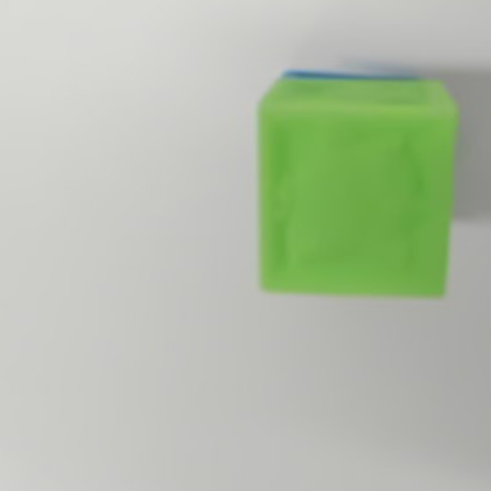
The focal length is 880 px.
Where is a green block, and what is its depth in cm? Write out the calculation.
Pixel: (356, 150)
Edges: (259, 182), (452, 189)
Apparent span = √((452 - 259)² + (189 - 182)²) = 193 px
Real span ≈ 5.3 cm
Depth = focal length × real span / apparent span = 880 × 5.3 / 193 = 24.2 cm
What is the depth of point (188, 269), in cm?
36.0
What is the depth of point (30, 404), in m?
0.38
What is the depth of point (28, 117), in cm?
34.4
